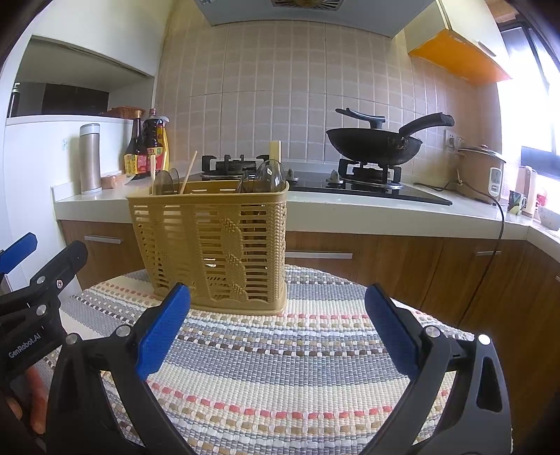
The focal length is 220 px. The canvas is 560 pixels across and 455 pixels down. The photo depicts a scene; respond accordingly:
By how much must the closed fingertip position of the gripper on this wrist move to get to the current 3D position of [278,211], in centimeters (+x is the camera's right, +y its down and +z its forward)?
(-0.2, -5.1, 6.8)

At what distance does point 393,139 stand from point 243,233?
1.561 feet

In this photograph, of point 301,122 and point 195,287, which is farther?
point 301,122

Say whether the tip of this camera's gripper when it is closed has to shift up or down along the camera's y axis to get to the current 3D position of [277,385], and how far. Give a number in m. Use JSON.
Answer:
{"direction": "down", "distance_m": 0.103}

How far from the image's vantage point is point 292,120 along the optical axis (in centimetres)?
82.6

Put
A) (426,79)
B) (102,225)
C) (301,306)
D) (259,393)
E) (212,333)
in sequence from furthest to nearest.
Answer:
(426,79) > (102,225) > (301,306) > (212,333) > (259,393)

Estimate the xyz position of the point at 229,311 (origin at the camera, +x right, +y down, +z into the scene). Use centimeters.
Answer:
(-6.1, 10.1, 24.0)

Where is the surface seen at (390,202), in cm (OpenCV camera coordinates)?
(20.8, -4.7, 36.4)

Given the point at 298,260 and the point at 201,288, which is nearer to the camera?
the point at 201,288

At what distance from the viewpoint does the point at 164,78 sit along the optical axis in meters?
0.746

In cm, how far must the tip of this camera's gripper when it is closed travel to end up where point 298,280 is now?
18.5

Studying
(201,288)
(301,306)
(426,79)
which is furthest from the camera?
(426,79)

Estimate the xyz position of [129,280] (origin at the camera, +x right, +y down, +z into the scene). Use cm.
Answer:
(-24.7, 8.6, 28.3)

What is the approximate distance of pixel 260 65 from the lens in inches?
29.16

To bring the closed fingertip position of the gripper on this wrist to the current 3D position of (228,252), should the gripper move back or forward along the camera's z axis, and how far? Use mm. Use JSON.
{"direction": "forward", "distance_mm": 83}

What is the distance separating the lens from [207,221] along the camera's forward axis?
19.9 centimetres

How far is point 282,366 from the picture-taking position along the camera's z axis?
174 mm

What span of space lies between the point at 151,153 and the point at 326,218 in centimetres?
75.5

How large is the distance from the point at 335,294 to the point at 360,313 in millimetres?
48

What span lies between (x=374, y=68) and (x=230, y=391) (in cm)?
115.1

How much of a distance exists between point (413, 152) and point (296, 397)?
64.1 cm

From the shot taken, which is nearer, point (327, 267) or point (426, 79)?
point (327, 267)

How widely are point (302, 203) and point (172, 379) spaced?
292mm

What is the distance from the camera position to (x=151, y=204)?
0.198m

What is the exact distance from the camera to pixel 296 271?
32.9cm

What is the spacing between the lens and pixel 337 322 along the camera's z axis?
0.745ft

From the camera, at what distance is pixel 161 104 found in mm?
793
